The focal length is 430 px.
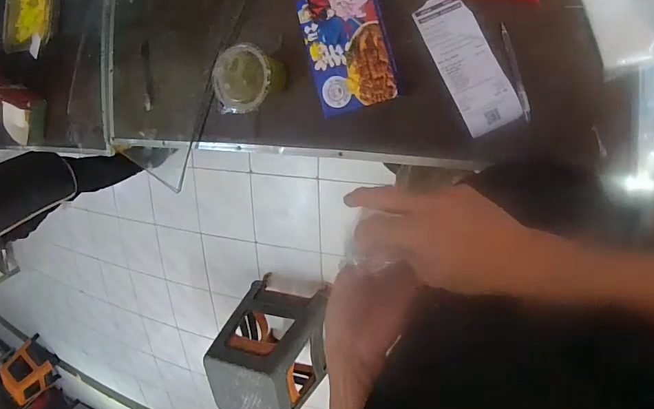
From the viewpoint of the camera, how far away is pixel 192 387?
2193 mm

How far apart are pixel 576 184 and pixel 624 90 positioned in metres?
0.157

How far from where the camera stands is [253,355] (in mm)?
1429

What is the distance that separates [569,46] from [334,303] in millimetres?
457

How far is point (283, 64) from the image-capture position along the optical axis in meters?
0.657

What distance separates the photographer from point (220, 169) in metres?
1.732

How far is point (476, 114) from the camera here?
539mm

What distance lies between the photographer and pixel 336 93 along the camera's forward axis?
0.573 metres

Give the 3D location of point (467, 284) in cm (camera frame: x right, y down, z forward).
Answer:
(11.6, 6.8, 33.8)

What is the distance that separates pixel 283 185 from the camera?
1.675 m

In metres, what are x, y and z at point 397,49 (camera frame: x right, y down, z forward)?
(0.093, -0.219, 0.566)

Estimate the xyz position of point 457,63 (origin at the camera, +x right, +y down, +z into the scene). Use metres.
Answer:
(0.173, -0.195, 0.540)

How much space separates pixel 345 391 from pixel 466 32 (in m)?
0.480

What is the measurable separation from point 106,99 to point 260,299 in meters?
1.193

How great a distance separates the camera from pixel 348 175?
1607 millimetres

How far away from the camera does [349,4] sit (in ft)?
1.750
